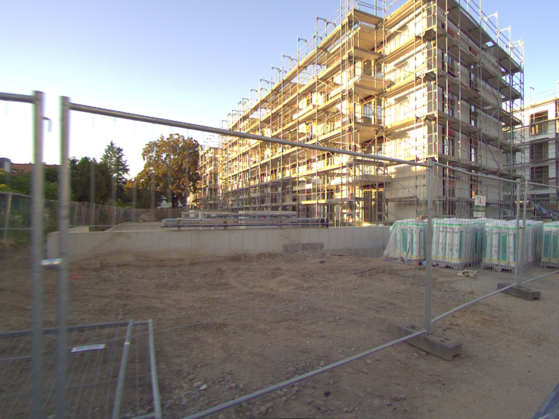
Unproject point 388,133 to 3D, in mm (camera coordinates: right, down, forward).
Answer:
(6458, -4307, 20199)

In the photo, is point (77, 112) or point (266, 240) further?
point (266, 240)

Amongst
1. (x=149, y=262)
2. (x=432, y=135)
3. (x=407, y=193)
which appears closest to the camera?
(x=149, y=262)

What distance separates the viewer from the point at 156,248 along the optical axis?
366 inches

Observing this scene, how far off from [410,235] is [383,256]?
1418 millimetres

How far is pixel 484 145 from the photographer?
22.8 metres

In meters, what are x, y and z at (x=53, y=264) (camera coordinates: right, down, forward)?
(-5.28, 1.25, 8.42)

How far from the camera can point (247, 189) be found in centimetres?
3966

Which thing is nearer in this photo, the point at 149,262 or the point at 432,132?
the point at 149,262

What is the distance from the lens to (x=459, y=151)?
20284 mm

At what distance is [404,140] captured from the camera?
773 inches

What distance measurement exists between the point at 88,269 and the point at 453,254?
29.4 ft

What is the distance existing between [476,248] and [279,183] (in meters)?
23.2

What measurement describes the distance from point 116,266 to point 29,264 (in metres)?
2.58

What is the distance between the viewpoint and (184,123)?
2107 mm

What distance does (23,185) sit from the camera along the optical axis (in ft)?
66.9

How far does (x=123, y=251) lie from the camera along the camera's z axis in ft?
29.5

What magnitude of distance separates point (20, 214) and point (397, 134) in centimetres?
2016

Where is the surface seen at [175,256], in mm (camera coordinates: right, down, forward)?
(-2780, 1211, 9460)

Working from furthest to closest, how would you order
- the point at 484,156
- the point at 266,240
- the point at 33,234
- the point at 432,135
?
the point at 484,156, the point at 432,135, the point at 33,234, the point at 266,240

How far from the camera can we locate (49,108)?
171 centimetres

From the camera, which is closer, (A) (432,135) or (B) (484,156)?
(A) (432,135)

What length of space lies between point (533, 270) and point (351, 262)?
14.3 ft
